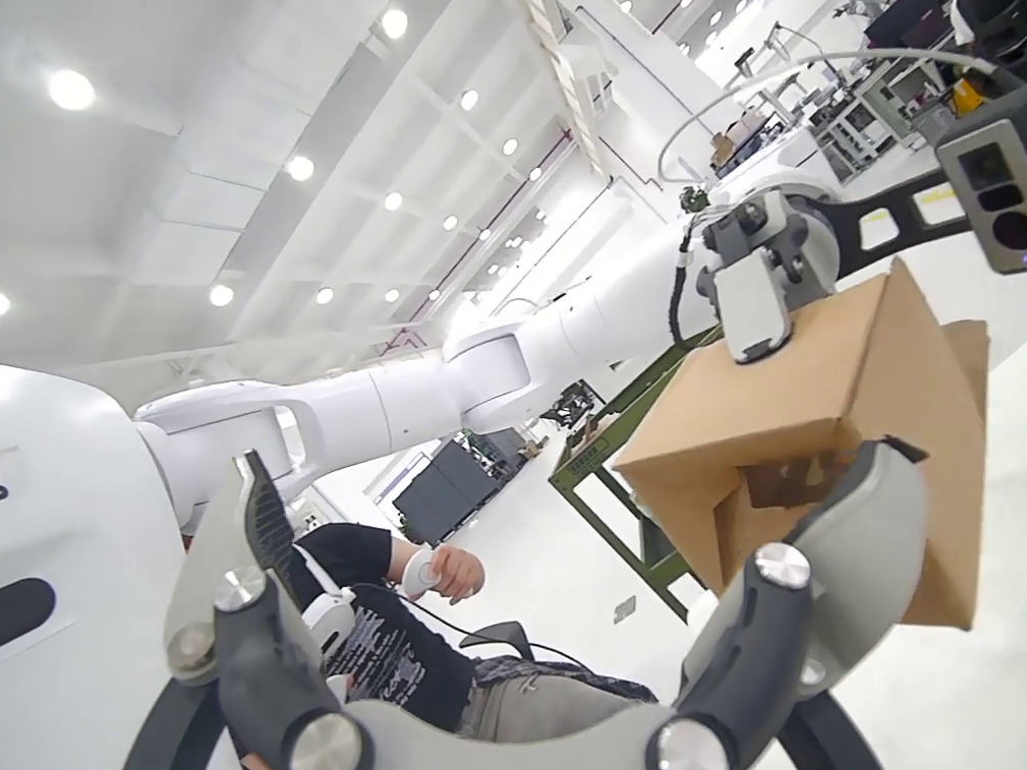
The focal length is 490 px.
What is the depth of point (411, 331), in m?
6.62
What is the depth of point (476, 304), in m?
6.45
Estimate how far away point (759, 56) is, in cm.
551.3
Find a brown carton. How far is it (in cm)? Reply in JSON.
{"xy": [738, 450], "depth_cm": 14.5}
